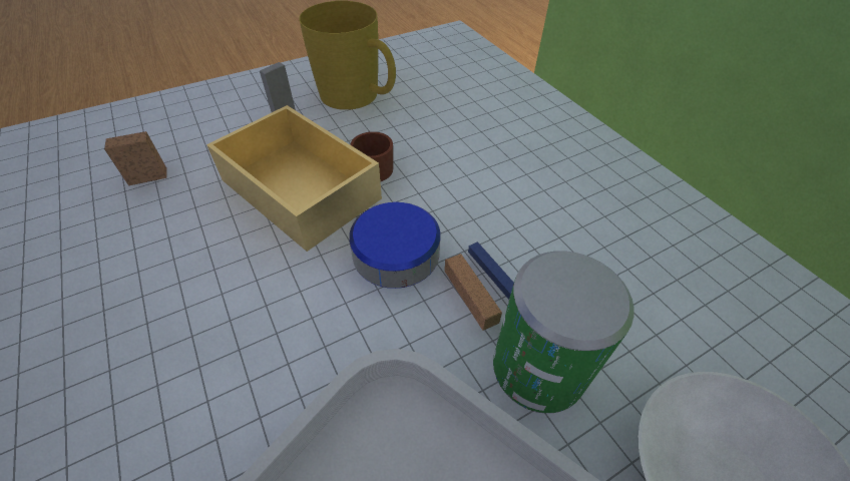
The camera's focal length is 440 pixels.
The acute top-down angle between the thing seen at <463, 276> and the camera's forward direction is 27°.
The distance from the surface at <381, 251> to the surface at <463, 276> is 77 mm.
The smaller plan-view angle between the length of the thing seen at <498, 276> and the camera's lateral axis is 59°.
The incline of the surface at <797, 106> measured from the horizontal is 90°.
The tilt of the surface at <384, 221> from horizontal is 0°.
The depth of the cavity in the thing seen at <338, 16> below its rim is 104 mm.
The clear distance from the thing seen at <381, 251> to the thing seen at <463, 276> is 9 mm.
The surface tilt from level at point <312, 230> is 90°.
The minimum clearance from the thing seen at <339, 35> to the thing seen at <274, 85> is 37 mm.
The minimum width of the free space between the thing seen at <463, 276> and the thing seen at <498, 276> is 17 mm.
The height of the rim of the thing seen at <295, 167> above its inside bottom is 45 mm.
